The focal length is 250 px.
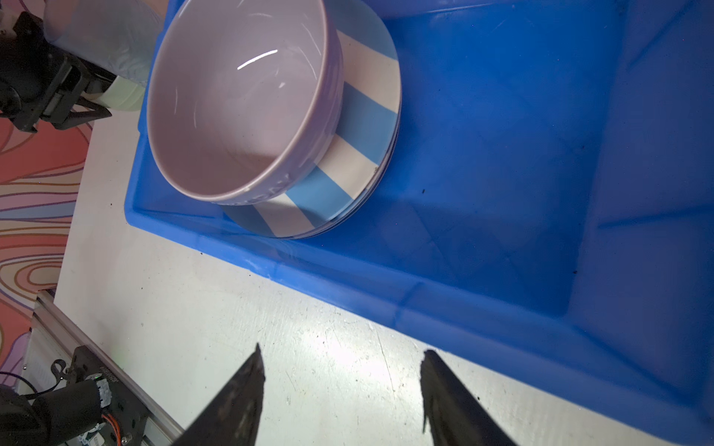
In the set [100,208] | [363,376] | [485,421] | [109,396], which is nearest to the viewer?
[485,421]

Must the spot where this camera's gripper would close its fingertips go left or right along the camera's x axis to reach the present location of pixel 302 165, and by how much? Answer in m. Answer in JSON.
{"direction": "left", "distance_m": 0.024}

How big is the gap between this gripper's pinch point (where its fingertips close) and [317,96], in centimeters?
12.1

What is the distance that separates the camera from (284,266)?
0.148m

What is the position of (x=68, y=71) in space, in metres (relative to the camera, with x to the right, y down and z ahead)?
(-0.274, -0.142, 0.250)

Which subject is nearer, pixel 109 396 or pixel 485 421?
pixel 485 421

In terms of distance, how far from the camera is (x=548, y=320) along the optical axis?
6.44 inches

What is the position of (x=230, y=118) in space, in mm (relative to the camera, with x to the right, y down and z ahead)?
(-100, -87, 223)

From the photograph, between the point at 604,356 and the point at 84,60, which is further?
the point at 84,60

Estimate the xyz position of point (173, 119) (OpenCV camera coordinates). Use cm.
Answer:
(-13.4, -7.6, 19.8)

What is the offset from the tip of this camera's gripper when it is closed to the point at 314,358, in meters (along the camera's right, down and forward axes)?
(-0.026, 0.073, 0.146)

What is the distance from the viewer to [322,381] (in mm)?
234

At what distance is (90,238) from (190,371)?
0.329 metres

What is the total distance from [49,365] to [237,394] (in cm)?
66.2

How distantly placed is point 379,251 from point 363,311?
0.320 feet

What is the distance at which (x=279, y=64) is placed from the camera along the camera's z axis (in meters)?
0.213

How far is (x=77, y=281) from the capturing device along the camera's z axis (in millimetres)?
448

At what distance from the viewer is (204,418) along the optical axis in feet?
0.204

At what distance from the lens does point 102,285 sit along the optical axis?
1.353 feet

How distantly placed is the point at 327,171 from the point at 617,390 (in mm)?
182

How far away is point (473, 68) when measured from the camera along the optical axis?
7.96 inches

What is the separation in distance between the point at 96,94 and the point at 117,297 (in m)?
0.277

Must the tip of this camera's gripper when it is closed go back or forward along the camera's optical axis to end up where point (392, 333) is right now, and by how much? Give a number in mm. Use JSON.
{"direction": "forward", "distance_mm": 118}

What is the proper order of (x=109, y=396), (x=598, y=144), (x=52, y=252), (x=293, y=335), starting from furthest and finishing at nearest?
(x=52, y=252)
(x=109, y=396)
(x=293, y=335)
(x=598, y=144)

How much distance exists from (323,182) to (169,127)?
0.126 metres

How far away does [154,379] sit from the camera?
1.096ft

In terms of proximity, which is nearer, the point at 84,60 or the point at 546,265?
the point at 546,265
